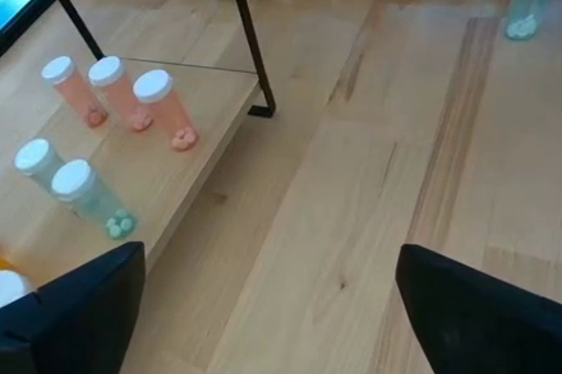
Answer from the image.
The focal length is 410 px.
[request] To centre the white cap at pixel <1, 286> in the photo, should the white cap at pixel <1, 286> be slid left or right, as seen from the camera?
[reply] right
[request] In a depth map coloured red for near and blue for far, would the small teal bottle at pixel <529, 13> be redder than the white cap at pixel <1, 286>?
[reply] no
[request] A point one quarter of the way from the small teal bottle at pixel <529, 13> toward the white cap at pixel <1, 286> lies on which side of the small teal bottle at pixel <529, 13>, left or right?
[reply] left
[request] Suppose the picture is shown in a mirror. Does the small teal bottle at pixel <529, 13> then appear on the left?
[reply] yes
